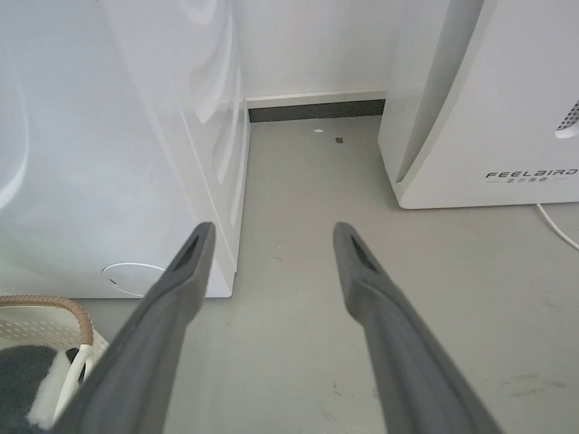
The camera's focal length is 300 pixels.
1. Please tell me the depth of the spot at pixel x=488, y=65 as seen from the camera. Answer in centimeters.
35 cm
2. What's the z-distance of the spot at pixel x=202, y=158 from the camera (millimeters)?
328 mm
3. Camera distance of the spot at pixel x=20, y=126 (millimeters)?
220 mm
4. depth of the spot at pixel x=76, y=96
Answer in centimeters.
19 cm
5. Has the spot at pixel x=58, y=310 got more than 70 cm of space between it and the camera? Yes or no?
no
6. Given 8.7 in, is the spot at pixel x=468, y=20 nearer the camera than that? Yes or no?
no
